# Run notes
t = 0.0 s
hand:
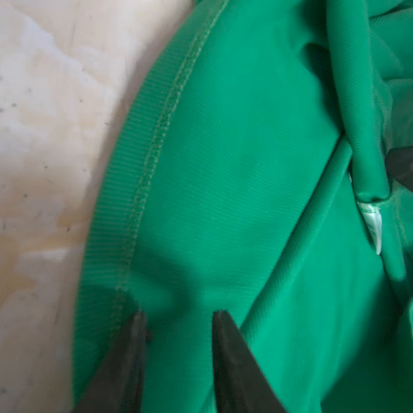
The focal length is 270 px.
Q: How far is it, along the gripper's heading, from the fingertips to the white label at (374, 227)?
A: Approx. 81 millimeters
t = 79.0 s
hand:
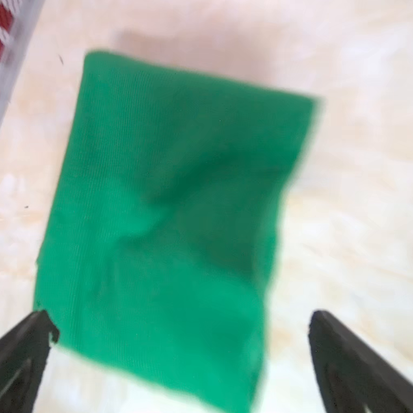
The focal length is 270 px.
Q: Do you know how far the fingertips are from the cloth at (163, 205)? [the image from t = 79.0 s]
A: Approx. 66 millimeters
